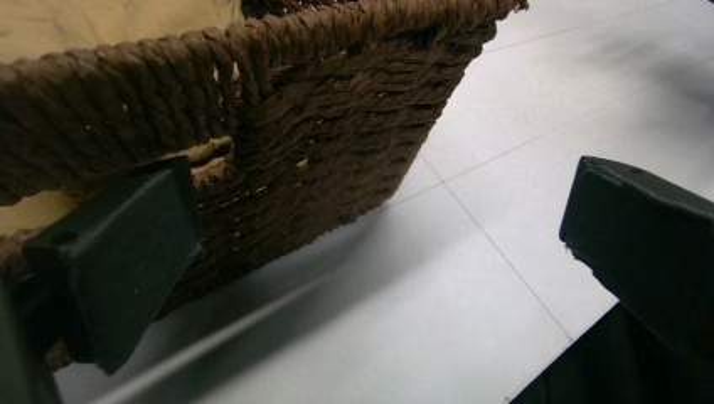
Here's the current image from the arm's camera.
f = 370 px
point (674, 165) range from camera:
28cm
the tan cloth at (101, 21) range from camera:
21cm
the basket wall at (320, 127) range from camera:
11cm
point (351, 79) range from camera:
10cm
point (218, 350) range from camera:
15cm
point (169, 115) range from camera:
7cm
